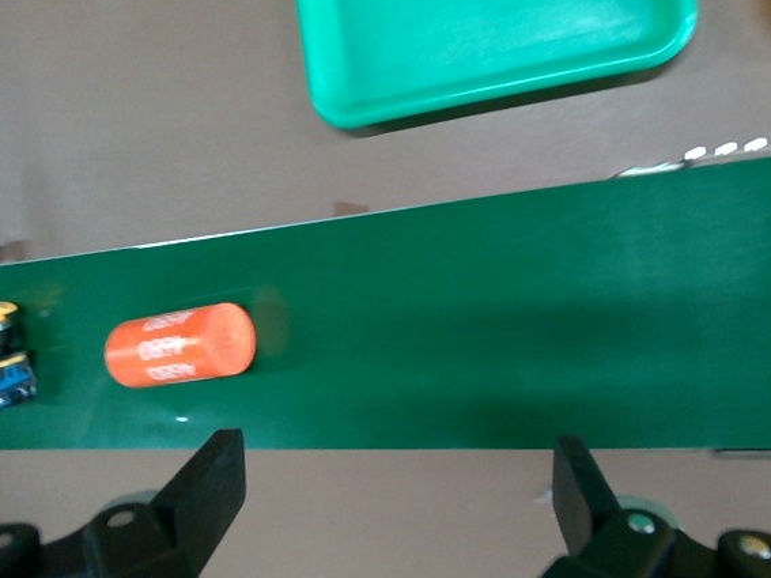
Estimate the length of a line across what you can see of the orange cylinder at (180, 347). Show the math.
Real size: about 4.5 cm
Edge pixels: (174, 313), (186, 380)
Apparent size = sqrt((186 - 174)^2 + (380 - 313)^2) = 68 px
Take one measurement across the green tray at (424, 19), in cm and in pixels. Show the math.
Real size: about 25.6 cm
Edge pixels: (301, 26), (692, 26)
Apparent size = 692 - 301 = 391 px
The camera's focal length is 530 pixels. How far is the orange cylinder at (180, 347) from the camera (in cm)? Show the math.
Depth = focal length * real size / apparent size = 530 * 4.5 / 68 = 35.1 cm
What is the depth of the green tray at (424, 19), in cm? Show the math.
Depth = focal length * real size / apparent size = 530 * 25.6 / 391 = 34.7 cm
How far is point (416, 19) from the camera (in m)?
0.37
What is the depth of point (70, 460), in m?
0.51
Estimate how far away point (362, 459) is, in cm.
41.8
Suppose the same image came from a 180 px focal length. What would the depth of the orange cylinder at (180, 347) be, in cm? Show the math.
Depth = focal length * real size / apparent size = 180 * 4.5 / 68 = 11.9 cm
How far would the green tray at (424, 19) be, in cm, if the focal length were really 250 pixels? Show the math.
Depth = focal length * real size / apparent size = 250 * 25.6 / 391 = 16.4 cm
